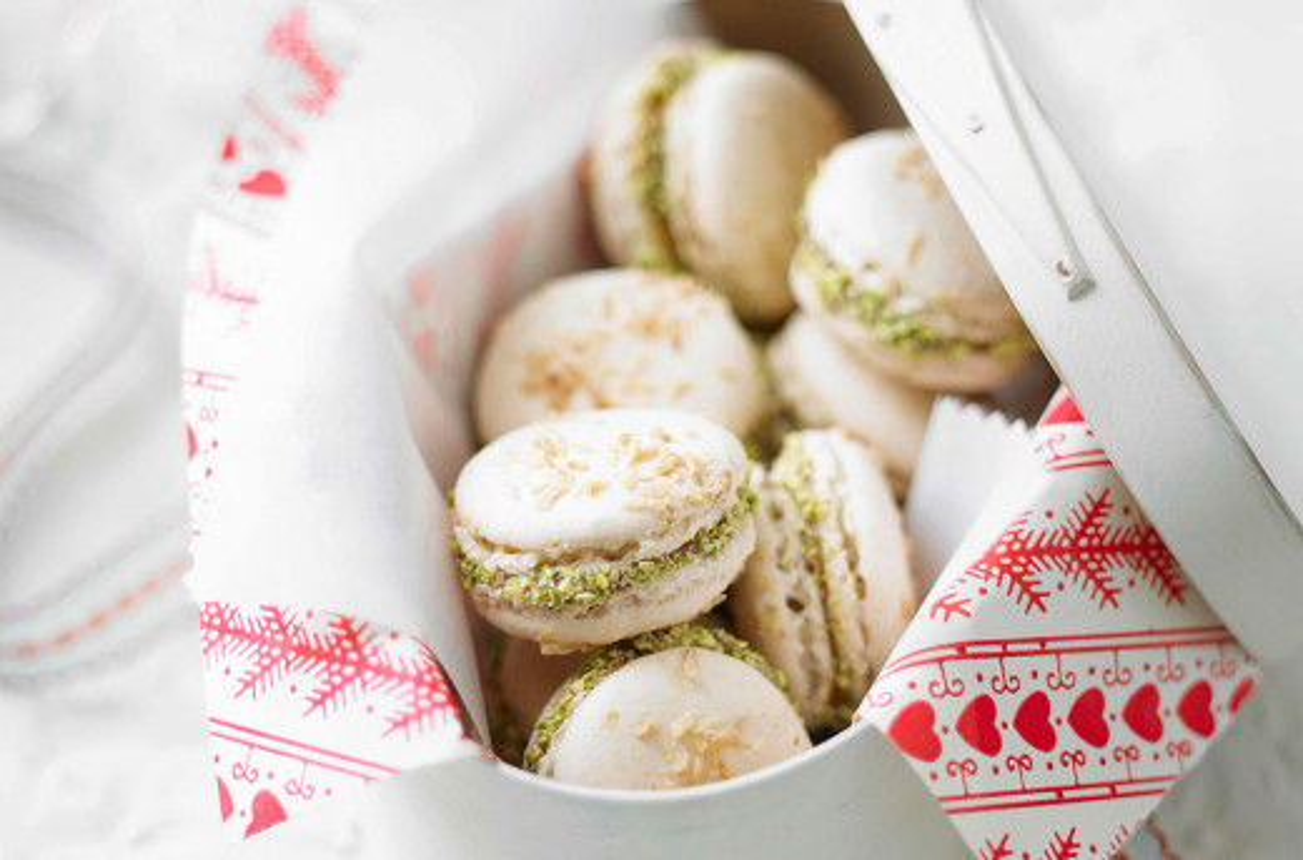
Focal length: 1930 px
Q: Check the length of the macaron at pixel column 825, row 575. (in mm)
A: 43 mm
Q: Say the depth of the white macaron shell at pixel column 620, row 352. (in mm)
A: 316 mm
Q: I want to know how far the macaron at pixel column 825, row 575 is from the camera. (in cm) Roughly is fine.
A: 28 cm
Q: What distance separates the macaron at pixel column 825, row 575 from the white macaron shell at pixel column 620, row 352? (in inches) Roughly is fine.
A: 2 in
